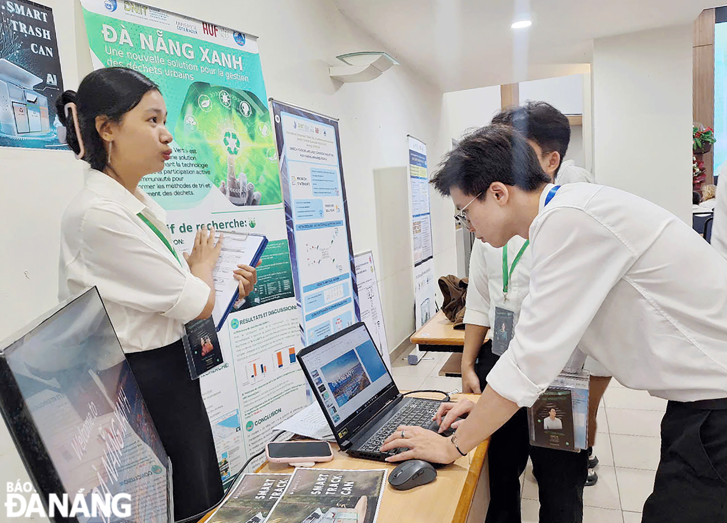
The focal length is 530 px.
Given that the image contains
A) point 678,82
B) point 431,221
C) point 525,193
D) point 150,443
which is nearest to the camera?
point 150,443

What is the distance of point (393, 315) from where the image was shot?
473 cm

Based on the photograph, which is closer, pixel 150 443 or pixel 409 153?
pixel 150 443

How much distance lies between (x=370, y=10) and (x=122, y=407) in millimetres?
3756

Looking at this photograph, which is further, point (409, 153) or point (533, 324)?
point (409, 153)

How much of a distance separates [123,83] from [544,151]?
1505 mm

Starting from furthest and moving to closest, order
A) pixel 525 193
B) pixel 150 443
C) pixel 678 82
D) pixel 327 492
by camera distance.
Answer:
pixel 678 82, pixel 525 193, pixel 327 492, pixel 150 443

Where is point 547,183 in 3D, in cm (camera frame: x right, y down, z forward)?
(49, -21, 142)

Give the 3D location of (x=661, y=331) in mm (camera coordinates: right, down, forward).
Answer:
(625, 147, 1111)

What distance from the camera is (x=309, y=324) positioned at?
282 cm

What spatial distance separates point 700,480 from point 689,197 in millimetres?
4594

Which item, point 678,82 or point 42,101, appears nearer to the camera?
point 42,101

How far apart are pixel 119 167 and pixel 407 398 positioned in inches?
42.8

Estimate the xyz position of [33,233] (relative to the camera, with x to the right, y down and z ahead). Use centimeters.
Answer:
(-94, -8, 151)

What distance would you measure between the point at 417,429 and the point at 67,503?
0.95 metres

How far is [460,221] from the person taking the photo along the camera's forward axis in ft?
5.17

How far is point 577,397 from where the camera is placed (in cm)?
130

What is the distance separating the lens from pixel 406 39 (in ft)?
15.1

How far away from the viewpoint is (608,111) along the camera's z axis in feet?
16.5

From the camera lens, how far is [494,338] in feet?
6.53

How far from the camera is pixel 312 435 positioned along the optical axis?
147 centimetres

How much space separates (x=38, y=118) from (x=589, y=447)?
2.61m

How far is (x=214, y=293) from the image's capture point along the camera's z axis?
1.57m
